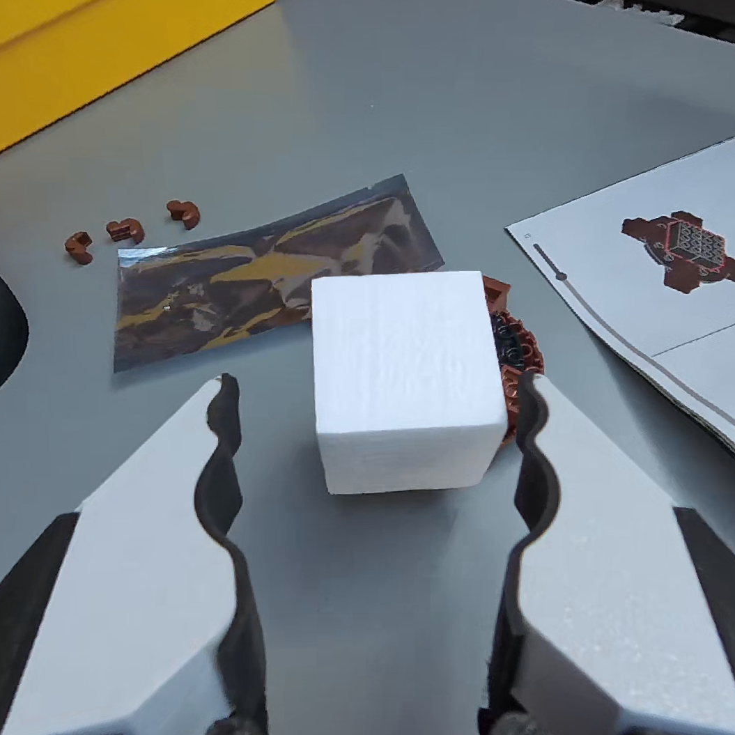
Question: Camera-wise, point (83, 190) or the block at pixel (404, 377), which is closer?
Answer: the block at pixel (404, 377)

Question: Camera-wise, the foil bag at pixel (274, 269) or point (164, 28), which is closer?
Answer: the foil bag at pixel (274, 269)

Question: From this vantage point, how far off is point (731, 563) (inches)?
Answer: around 3.0 in

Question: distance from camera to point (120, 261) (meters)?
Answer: around 0.294 m

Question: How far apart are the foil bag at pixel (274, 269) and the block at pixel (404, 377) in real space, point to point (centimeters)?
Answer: around 15.1 cm

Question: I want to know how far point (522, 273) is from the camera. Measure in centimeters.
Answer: around 25.4 cm

